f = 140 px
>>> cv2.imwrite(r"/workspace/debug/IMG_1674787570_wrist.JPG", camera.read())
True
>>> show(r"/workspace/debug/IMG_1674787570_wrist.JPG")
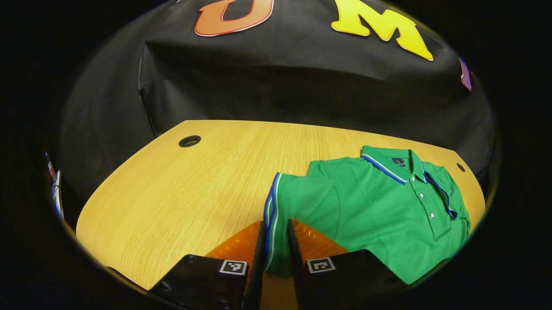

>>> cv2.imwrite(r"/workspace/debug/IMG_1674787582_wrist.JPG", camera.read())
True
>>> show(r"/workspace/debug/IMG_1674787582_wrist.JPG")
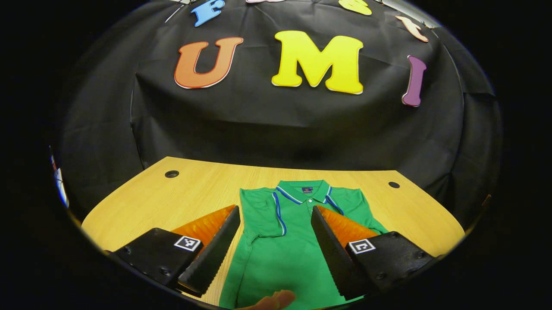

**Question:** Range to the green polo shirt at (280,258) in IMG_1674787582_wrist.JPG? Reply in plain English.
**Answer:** Measured from the camera, the green polo shirt at (280,258) in IMG_1674787582_wrist.JPG is 17.7 cm away.

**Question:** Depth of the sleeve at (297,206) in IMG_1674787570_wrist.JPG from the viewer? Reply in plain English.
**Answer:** Judging by eye, the sleeve at (297,206) in IMG_1674787570_wrist.JPG is 15.2 cm from the camera.

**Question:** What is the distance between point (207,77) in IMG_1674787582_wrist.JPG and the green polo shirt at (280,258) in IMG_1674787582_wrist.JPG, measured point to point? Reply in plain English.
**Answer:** Measured in 3D, the distance from point (207,77) in IMG_1674787582_wrist.JPG to the green polo shirt at (280,258) in IMG_1674787582_wrist.JPG is 68.8 cm.

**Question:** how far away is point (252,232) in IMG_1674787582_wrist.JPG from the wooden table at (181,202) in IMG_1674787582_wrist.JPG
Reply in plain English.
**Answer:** The estimated distance from point (252,232) in IMG_1674787582_wrist.JPG to the wooden table at (181,202) in IMG_1674787582_wrist.JPG is 22.8 cm.

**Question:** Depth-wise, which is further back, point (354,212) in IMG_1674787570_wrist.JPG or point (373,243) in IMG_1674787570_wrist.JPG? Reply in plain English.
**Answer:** Checking point (354,212) in IMG_1674787570_wrist.JPG against point (373,243) in IMG_1674787570_wrist.JPG, the farther from the camera turns out to be point (354,212) in IMG_1674787570_wrist.JPG.

